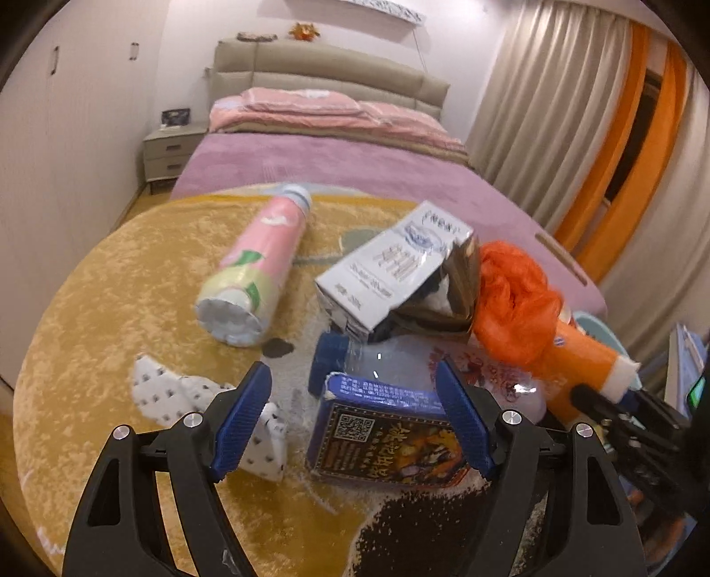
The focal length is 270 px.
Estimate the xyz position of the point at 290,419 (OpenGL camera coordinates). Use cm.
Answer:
(-3.8, -7.4, -14.6)

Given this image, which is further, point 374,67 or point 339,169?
point 374,67

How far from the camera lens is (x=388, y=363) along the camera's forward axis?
0.472 ft

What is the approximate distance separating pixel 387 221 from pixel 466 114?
8.815ft

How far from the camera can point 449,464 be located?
0.120 metres

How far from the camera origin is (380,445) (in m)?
0.116

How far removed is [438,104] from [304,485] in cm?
258.8

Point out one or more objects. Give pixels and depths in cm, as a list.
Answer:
- blue box [386, 440]: 11.5 cm

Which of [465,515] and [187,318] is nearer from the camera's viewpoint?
[465,515]

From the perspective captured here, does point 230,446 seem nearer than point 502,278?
Yes

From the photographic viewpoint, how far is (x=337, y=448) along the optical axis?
11.6 cm

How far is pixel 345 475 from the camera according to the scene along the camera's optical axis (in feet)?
0.399

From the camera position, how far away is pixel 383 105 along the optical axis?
4.834ft

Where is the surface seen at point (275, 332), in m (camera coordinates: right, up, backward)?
(-0.056, -0.027, -0.183)

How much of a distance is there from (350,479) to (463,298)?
11.7 centimetres

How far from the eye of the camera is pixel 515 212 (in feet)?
4.060

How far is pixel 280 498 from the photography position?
11.5 centimetres

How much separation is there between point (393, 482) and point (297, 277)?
16.8 cm
